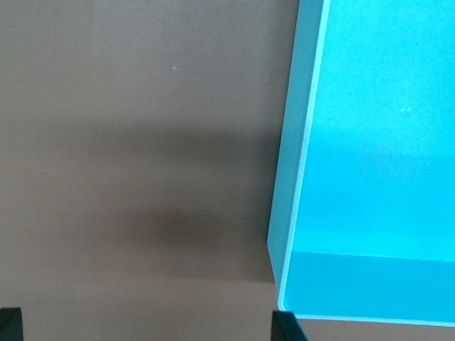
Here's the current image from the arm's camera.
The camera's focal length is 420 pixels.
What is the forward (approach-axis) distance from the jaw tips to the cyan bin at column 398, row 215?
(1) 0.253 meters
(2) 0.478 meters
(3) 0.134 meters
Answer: (1)
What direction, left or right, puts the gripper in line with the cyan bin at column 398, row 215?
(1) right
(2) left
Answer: (1)
